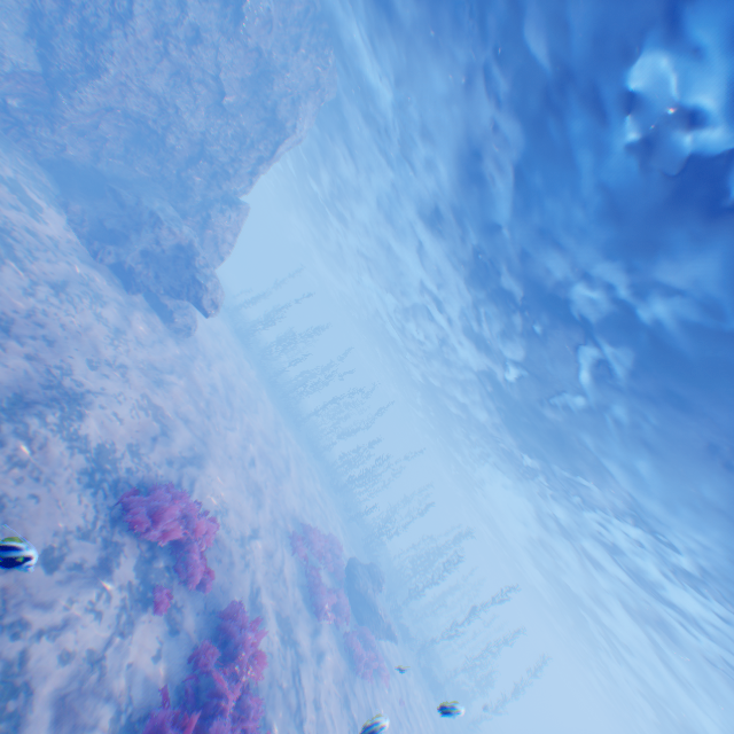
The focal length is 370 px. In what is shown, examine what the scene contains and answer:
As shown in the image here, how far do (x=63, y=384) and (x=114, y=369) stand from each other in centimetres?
225

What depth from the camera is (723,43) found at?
562cm

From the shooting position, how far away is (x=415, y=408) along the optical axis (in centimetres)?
5216

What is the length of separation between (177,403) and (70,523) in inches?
268

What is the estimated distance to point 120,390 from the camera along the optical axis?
9820mm

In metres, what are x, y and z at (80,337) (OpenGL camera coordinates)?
(-7.41, 0.76, -9.50)

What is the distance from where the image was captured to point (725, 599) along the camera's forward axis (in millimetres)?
13133

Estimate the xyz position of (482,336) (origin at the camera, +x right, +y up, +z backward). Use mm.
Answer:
(6011, 1585, -19141)

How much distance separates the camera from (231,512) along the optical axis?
11.7 m

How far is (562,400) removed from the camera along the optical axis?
51.1 feet

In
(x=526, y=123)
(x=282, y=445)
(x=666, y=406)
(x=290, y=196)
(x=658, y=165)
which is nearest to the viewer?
(x=658, y=165)

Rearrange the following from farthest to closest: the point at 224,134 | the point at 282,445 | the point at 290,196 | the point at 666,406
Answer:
the point at 290,196 > the point at 282,445 > the point at 224,134 > the point at 666,406

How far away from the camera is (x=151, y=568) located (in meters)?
7.21

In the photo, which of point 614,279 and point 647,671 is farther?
point 647,671

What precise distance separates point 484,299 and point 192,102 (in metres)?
14.6

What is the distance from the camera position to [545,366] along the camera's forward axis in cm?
1527

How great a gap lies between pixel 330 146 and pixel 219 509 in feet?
73.8

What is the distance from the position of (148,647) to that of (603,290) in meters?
13.1

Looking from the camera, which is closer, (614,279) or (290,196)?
(614,279)

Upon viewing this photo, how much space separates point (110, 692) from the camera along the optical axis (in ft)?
16.9

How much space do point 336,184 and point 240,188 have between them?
1066 cm

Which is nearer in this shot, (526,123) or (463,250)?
(526,123)

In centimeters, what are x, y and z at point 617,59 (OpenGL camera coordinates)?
(476, 585, -697)
